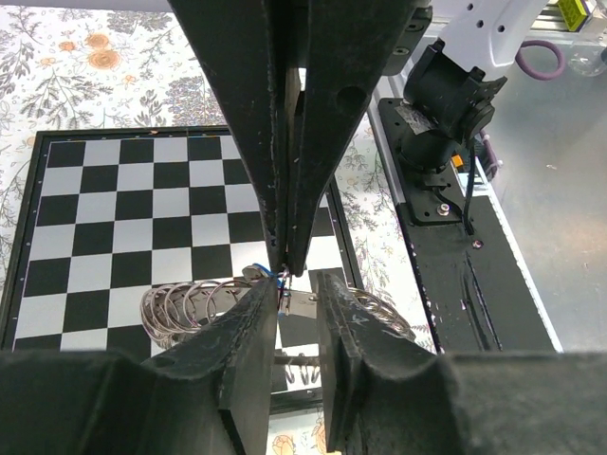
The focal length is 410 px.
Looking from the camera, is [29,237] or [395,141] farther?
[395,141]

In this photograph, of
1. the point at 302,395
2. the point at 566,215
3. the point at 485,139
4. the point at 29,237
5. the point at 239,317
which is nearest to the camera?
the point at 239,317

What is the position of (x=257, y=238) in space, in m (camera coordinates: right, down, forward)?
(-0.045, 0.011, 0.403)

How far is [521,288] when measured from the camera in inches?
17.11

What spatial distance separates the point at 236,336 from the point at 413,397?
0.055 meters

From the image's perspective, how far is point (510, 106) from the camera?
598mm

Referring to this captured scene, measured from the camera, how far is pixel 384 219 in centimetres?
46.3

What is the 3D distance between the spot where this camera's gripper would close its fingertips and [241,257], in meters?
0.248

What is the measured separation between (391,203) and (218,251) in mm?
209

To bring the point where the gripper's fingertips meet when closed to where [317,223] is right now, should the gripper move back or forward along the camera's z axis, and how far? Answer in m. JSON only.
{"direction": "forward", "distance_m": 0.274}

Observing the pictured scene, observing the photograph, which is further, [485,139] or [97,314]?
[485,139]

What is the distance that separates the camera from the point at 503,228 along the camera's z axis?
475 millimetres

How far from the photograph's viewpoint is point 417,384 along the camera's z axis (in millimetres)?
35

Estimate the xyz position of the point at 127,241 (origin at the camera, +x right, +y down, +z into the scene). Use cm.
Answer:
(-16.6, 1.3, 38.3)

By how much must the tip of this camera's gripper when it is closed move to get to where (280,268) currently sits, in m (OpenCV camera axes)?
(-0.006, -0.005, 0.001)

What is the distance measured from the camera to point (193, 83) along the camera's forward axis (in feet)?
1.755

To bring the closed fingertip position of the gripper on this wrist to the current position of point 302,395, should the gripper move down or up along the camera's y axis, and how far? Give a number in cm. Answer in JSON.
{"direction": "down", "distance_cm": 11.8}

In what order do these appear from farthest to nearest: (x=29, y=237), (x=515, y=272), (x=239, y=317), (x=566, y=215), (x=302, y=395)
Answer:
(x=566, y=215) → (x=515, y=272) → (x=29, y=237) → (x=302, y=395) → (x=239, y=317)

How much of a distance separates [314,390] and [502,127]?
452 mm

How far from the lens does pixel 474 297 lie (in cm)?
42.3

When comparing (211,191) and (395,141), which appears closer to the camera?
(211,191)

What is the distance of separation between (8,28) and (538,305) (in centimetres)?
74.2

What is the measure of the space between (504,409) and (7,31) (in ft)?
2.329

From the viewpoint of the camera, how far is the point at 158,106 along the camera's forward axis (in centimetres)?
50.7

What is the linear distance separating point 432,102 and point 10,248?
0.435 m

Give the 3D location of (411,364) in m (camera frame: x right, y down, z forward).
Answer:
(0.018, 0.024, 0.070)

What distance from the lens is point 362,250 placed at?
1.434 feet
